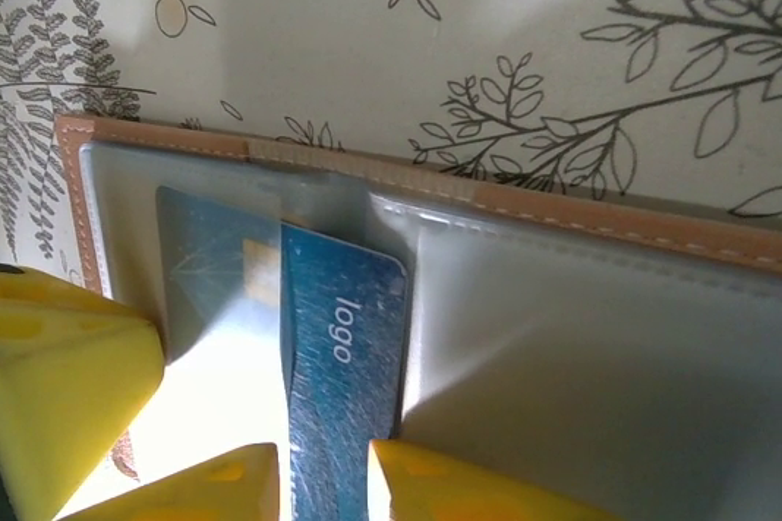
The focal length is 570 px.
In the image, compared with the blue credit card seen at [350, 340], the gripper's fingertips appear lower.
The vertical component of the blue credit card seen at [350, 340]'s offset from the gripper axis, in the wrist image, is 2.1 centimeters up.
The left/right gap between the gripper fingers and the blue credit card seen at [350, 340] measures 0.4 centimeters to the right.
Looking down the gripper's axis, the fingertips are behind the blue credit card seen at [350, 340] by 0.7 centimeters.
